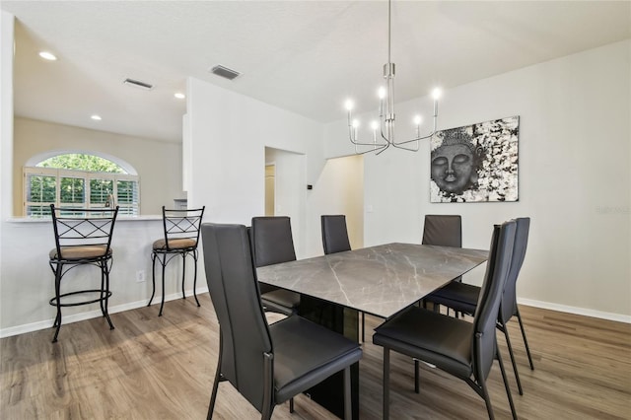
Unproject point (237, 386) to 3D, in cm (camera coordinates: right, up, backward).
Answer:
(-30, -69, -108)

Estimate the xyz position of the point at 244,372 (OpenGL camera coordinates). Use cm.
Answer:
(-27, -60, -103)

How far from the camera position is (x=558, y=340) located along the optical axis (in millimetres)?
2287

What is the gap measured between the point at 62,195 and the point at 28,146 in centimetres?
102

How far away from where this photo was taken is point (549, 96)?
304 centimetres

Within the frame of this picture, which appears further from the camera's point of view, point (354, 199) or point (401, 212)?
point (354, 199)

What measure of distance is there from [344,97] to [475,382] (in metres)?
3.71

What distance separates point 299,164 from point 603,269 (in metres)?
4.10

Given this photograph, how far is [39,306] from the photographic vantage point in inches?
98.8

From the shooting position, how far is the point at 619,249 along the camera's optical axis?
2.69 m

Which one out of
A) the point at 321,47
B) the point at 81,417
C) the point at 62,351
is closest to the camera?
the point at 81,417

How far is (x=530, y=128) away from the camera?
10.3 feet

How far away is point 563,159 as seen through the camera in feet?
9.73

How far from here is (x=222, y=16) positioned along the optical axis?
2.30 metres

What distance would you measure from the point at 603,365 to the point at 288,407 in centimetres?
218

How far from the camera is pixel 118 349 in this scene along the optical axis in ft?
7.09

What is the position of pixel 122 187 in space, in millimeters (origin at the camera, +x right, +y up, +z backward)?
(-4300, 495, -6191)

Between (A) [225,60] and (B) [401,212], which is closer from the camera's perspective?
(A) [225,60]

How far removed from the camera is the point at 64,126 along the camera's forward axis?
5363mm

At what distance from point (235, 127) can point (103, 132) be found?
3904 mm

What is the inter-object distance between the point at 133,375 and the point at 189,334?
59 centimetres

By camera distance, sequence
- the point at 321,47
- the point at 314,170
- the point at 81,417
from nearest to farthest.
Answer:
the point at 81,417 < the point at 321,47 < the point at 314,170

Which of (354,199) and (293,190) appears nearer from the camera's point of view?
(293,190)
